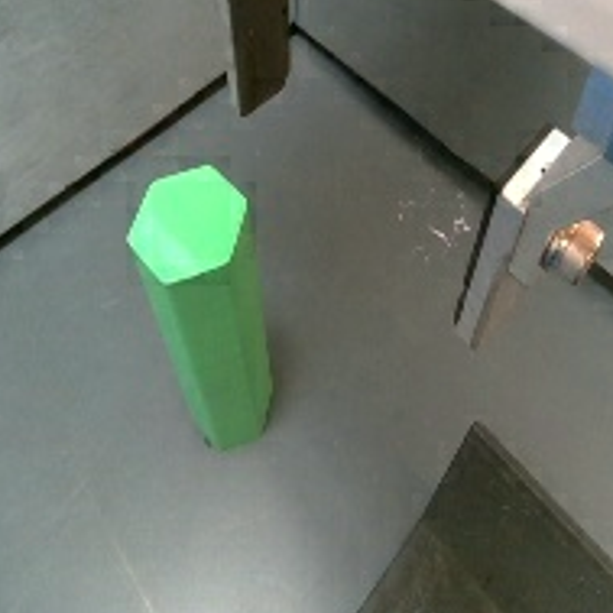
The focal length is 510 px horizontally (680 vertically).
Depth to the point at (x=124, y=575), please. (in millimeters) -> 221 millimeters
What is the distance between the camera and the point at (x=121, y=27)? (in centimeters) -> 32.2 centimeters
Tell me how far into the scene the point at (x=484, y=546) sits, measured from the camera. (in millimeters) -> 204 millimeters
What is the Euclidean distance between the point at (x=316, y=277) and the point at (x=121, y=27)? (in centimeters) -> 17.6 centimeters
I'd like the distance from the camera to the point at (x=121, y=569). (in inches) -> 8.8 inches
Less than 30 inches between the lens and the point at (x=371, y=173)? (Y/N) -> Y
